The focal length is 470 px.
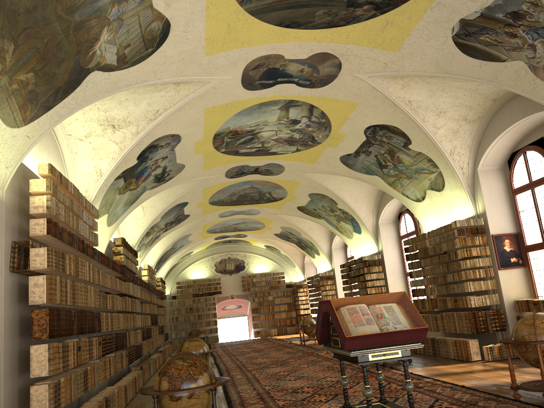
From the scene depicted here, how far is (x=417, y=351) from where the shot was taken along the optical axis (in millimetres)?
15419

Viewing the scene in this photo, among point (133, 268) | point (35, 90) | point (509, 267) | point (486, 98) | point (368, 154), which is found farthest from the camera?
point (133, 268)

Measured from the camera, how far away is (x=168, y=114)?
11535mm

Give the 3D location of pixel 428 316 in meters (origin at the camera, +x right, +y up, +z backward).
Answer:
(5.09, -3.36, -15.31)

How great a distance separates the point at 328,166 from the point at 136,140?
832 centimetres

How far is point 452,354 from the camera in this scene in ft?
43.7

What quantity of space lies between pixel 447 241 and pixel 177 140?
8.57 m

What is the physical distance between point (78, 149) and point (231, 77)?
162 inches

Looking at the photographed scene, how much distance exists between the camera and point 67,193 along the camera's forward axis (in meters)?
9.32

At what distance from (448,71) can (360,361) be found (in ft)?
23.2

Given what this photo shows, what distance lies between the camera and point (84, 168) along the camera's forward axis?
11.8 metres

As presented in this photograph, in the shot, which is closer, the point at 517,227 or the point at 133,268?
the point at 517,227

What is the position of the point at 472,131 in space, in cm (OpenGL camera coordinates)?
(562, 230, -1323)

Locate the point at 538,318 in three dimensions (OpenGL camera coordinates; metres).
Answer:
(4.35, -1.71, -7.67)

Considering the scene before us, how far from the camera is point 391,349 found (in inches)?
266

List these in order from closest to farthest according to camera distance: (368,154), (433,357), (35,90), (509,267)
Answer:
(35,90), (509,267), (433,357), (368,154)

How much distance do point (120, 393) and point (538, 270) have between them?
11177 mm

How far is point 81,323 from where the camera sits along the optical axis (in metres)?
9.40

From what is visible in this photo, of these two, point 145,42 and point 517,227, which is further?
point 517,227

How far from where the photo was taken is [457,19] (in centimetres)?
909

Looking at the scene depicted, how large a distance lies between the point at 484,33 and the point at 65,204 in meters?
8.77

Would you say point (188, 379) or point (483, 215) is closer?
point (188, 379)

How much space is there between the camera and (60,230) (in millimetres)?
8532
